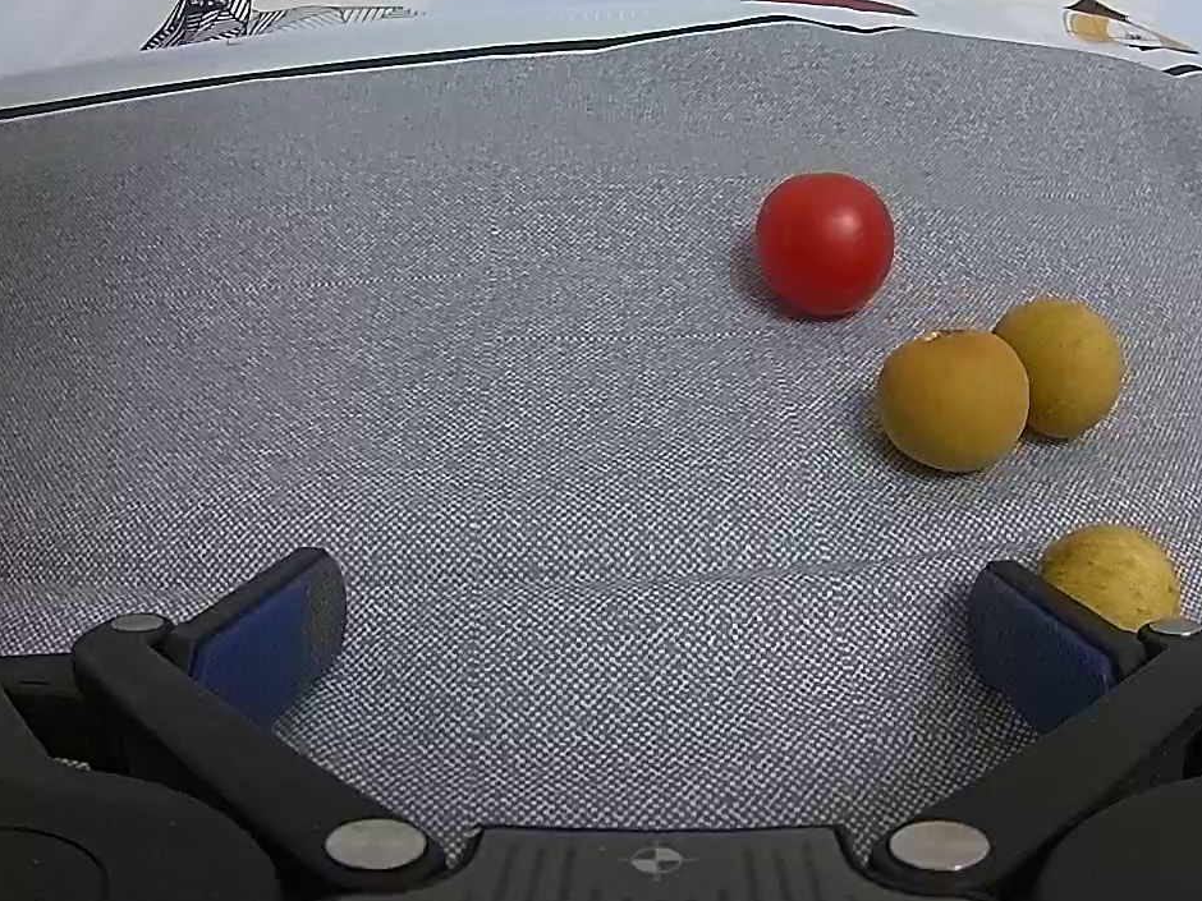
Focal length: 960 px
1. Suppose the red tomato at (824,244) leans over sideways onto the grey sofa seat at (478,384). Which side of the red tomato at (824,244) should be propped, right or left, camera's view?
left
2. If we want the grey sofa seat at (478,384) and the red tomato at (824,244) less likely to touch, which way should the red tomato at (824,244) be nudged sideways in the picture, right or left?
right
